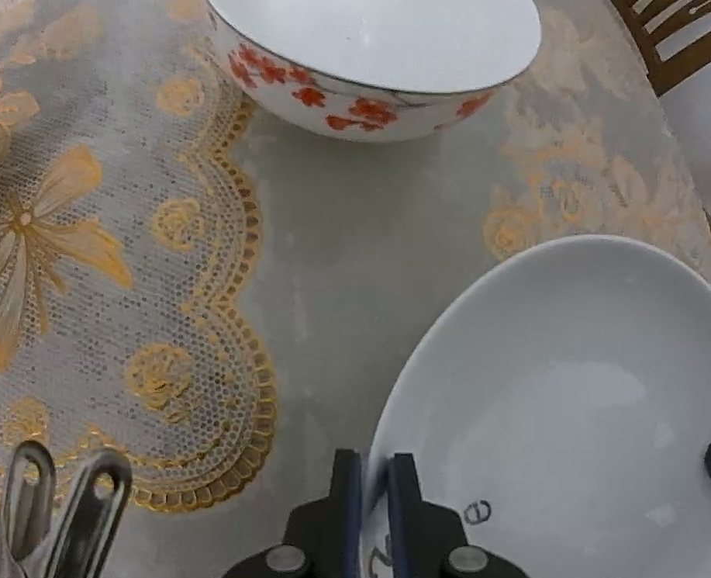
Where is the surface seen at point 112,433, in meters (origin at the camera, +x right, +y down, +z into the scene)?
(-0.088, 0.049, 0.147)

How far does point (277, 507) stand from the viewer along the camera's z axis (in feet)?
0.50

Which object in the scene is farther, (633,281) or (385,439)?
(633,281)

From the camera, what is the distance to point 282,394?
16.5 centimetres

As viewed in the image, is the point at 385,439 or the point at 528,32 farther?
the point at 528,32

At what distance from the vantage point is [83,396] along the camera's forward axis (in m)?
0.15

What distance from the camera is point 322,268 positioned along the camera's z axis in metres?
0.18

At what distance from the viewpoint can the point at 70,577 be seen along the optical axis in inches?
2.11

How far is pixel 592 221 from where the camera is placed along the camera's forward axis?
0.22 metres

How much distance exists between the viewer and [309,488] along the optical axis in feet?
0.52

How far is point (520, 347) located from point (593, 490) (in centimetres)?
6.6

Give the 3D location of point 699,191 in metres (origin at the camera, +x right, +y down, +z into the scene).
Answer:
(0.757, -0.241, 0.831)

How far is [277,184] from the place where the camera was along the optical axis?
0.616 feet

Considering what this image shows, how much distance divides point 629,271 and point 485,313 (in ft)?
0.20

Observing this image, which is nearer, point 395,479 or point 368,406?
point 395,479

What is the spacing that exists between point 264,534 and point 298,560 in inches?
3.49

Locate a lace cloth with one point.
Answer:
[94,249]

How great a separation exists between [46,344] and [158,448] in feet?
0.20

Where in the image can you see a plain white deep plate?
[575, 404]
